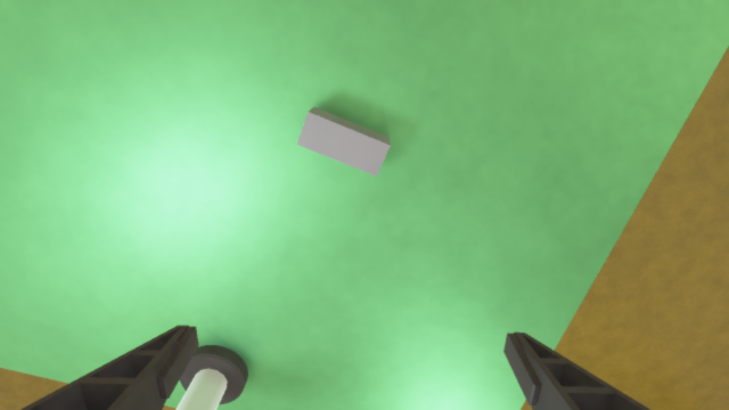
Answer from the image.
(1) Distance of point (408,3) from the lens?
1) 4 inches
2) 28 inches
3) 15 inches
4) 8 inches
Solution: 3
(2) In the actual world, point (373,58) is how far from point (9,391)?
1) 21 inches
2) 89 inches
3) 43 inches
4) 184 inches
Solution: 2
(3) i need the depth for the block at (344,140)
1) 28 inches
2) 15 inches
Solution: 2
